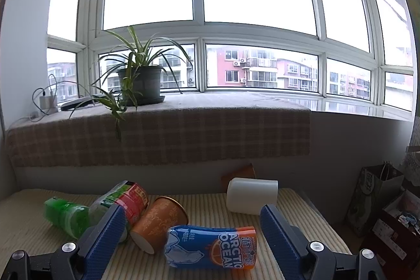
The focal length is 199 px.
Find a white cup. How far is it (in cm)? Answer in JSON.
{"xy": [251, 195], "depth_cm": 34.8}
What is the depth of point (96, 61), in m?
1.035
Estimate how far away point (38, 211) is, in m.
0.358
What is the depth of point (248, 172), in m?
0.451
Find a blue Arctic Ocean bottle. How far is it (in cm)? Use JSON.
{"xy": [213, 248], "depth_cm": 23.5}
